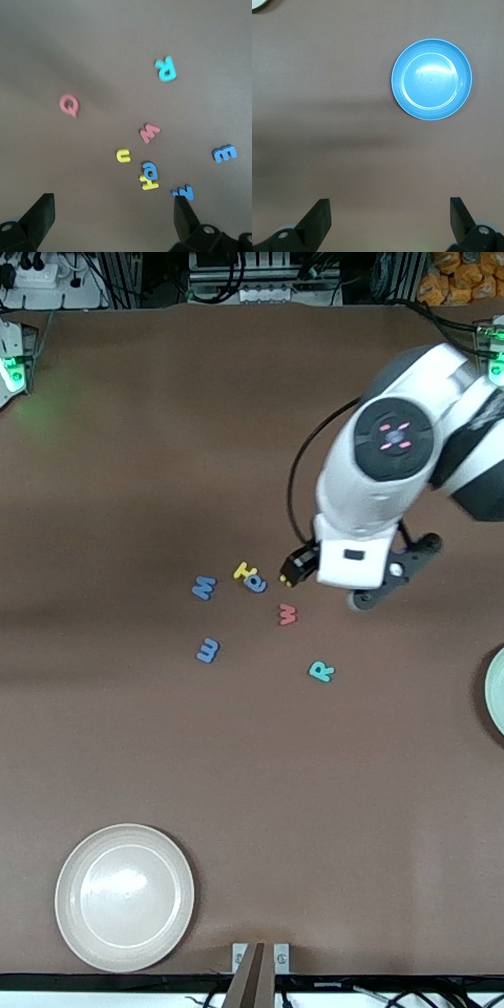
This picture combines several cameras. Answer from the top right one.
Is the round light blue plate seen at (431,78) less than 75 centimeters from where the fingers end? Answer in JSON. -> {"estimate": true}
